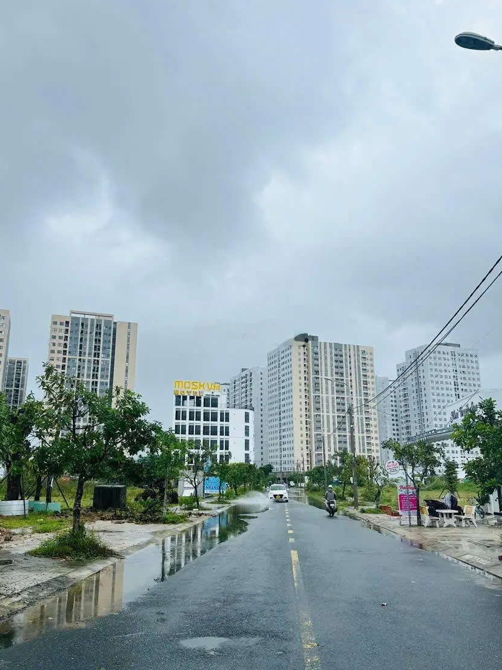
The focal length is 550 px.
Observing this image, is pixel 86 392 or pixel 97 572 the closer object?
pixel 97 572

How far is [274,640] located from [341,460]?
62883mm

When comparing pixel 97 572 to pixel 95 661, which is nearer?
pixel 95 661

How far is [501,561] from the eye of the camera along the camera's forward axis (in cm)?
1295

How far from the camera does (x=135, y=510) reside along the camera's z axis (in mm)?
28818

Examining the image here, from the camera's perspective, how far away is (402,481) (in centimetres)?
5246

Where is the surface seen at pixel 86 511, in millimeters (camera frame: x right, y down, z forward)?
(-8560, 9205, 28018)

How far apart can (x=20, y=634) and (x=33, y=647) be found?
769 mm

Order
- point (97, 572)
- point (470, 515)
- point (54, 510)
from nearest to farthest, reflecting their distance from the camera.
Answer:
point (97, 572), point (470, 515), point (54, 510)

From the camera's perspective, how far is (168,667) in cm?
545

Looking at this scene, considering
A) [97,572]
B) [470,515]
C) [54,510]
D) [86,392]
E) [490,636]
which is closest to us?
[490,636]

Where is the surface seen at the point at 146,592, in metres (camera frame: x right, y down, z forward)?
(-1.82, 4.50, 9.39)

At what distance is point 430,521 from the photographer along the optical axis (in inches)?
922

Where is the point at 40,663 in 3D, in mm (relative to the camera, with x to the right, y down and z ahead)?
(-2209, 3454, 5614)

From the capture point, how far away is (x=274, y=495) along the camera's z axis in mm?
55463

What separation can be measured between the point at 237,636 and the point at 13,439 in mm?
16860

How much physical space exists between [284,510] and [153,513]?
13639 mm

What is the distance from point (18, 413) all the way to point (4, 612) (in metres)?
20.4

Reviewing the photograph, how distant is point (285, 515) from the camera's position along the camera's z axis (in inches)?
1236

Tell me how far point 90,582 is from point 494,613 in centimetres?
716

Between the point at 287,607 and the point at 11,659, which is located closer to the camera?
the point at 11,659

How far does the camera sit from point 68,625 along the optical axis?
722cm

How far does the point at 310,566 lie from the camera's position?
484 inches
